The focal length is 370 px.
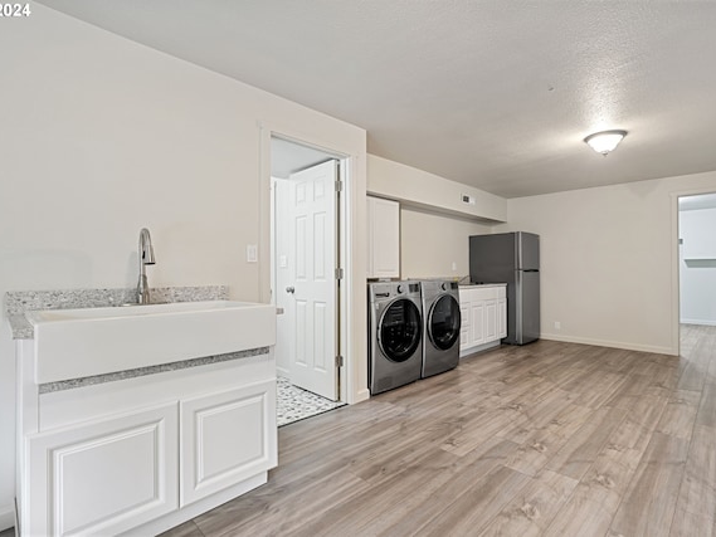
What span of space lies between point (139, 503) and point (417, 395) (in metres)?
2.25

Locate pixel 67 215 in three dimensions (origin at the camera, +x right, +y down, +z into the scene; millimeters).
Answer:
(-1362, -249, 1824)

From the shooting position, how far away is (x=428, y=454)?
222 centimetres

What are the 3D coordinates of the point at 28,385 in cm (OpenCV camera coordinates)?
(-111, 39, 131)

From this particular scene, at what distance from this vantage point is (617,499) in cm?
174

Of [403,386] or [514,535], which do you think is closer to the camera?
[514,535]

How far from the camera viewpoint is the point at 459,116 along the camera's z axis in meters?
2.84

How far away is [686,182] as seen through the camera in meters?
4.46

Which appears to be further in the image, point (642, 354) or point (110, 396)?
point (642, 354)

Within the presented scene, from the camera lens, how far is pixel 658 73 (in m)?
2.15

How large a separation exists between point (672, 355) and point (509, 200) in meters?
3.08

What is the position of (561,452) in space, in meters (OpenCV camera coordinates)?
(1.24, 1.12, 2.21)

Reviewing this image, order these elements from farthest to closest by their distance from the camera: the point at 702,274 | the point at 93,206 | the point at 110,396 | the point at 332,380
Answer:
the point at 702,274
the point at 332,380
the point at 93,206
the point at 110,396

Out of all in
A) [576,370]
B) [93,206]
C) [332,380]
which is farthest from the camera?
[576,370]

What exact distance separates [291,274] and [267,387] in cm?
187

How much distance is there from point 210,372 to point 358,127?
2.25 m

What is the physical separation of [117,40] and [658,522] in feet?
11.3

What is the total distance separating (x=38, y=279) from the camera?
5.72 ft

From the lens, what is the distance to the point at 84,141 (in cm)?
187

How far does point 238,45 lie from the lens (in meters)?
2.02

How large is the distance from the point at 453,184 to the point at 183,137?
354 centimetres

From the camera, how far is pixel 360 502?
70.5 inches

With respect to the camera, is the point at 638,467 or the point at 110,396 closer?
the point at 110,396
